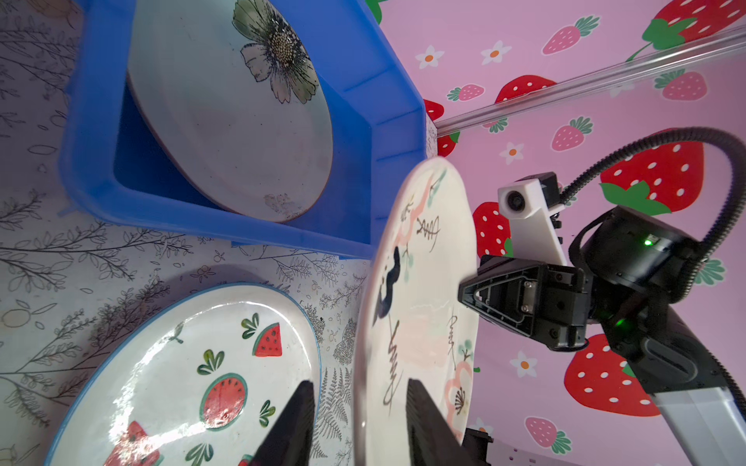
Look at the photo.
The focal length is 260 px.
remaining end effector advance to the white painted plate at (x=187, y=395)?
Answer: 2.6 inches.
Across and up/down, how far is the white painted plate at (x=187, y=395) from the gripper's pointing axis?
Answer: Left by 5.1 inches and down by 3.7 inches.
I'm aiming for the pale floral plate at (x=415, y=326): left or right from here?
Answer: Right.
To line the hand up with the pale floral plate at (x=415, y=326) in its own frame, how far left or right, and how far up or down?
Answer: Right by 1.3 inches and down by 0.9 inches.
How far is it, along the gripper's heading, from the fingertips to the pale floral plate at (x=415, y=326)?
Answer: 2.2 inches.
